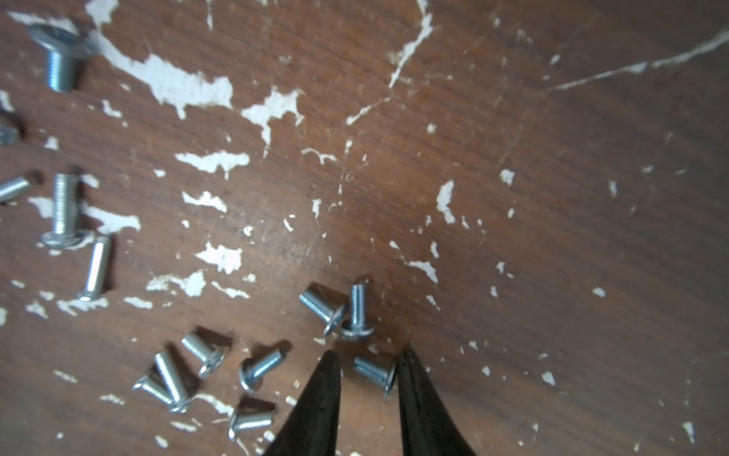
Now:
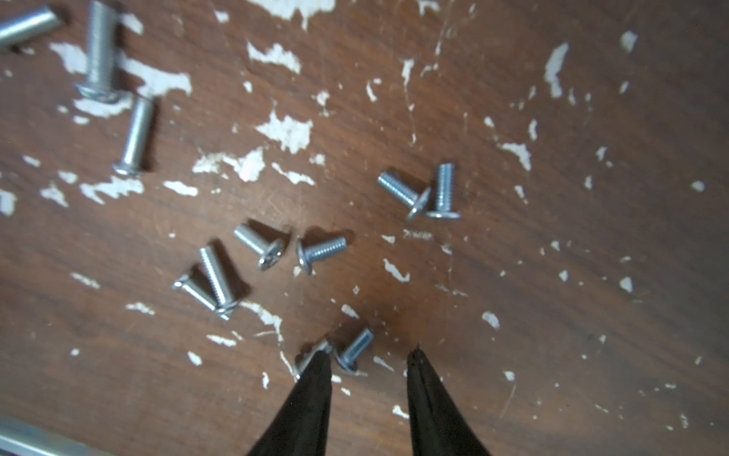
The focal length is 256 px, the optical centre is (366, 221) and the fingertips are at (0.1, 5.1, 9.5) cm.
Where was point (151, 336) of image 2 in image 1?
[122, 422]
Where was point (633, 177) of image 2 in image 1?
[535, 286]
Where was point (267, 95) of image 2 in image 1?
[202, 230]
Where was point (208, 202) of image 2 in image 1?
[161, 313]
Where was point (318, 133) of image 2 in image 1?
[247, 257]
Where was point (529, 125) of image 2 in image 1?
[430, 246]
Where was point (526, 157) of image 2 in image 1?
[432, 271]
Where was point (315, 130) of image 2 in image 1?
[245, 255]
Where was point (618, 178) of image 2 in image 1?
[521, 287]
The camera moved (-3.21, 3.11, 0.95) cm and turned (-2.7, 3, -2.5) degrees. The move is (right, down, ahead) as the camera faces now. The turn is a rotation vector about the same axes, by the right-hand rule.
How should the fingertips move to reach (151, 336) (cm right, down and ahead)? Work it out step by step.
Same point in image 1: (122, 422)
Lens distortion: small, but non-square pixels can throw off triangulation
Depth: about 10.4 cm
Right of the camera: about -8.8 cm
Down from the camera: about 4.4 cm
Offset = (right, down, depth) - fingertips = (-8.8, 4.4, 10.4) - (0.1, 5.1, 9.5) = (-8.9, -0.7, 0.9) cm
Between the fingers? no
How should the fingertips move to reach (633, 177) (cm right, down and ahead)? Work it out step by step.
Same point in image 1: (535, 286)
Lens distortion: small
With the camera's turn undone = (535, 286) rotated by (2.7, -3, 2.5) degrees = (512, 278)
Disparity in x = 512 - 633 = -121 px
Pixels from centre = 512 - 366 = 146 px
Depth = (focal length * move right - pixels from centre * move ahead) / disparity = (256 * (-3.21) - 146 * 0.95) / (-121) = (-821.76 - 138.7) / (-121) = -960.46 / (-121) = 7.9 cm
Right of the camera = (x - centre x) * depth / focal length = (633 - 366) * 7.9 / 256 = 8.2 cm
Down from the camera = (y - centre y) * depth / focal length = (177 - 221) * 7.9 / 256 = -1.4 cm
Offset = (right, down, depth) - fingertips = (8.2, -1.4, 7.9) - (0.1, 5.1, 9.5) = (8.1, -6.5, -1.6) cm
Between the fingers? no
